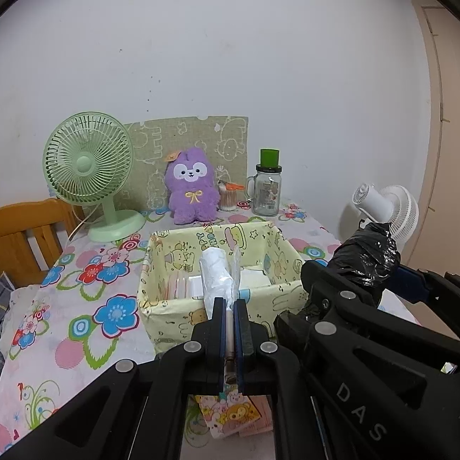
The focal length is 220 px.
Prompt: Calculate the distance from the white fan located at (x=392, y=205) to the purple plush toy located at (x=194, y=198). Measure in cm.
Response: Roughly 72.3 centimeters

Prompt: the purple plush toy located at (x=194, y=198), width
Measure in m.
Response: Roughly 0.123 meters

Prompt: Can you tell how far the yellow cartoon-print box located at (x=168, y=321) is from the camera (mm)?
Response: Roughly 205 millimeters

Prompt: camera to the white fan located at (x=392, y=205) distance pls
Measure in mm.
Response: Roughly 641 millimeters

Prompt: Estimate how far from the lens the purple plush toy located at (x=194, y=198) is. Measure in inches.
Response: Roughly 21.6 inches

